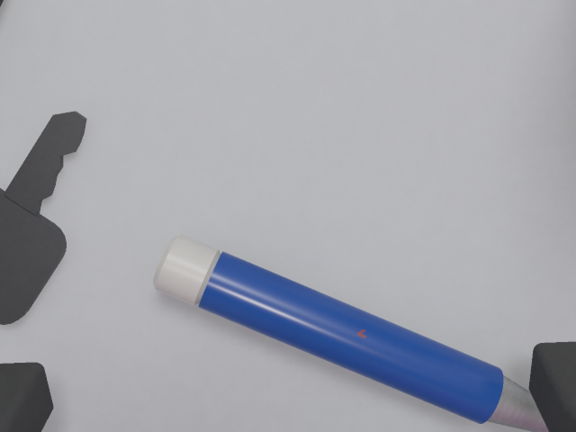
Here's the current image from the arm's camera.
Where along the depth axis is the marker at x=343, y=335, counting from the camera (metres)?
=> 0.138 m.
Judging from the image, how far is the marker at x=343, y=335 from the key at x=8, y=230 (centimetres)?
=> 7.4 cm.
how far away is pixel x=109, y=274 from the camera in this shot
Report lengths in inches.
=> 6.0 in.
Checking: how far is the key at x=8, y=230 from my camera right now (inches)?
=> 5.8 in.
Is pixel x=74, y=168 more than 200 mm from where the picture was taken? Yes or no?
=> No.
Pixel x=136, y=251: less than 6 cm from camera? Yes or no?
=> No.
